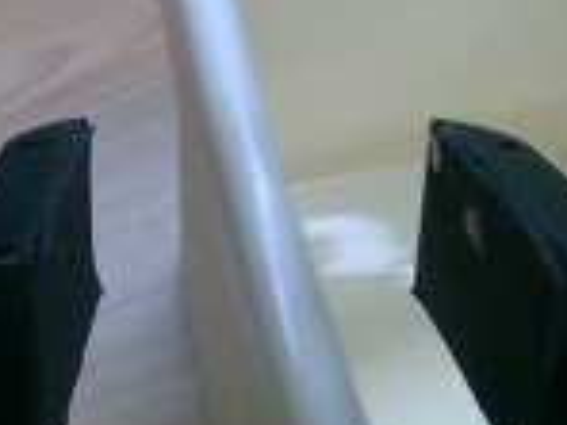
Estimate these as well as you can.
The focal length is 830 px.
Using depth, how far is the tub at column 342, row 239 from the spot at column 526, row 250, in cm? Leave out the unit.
18.2
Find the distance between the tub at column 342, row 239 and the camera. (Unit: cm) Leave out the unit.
26.5
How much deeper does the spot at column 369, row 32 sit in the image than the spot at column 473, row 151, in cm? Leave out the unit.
10.0
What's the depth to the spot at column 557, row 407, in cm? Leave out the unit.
8.1
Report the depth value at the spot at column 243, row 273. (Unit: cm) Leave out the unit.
8.9
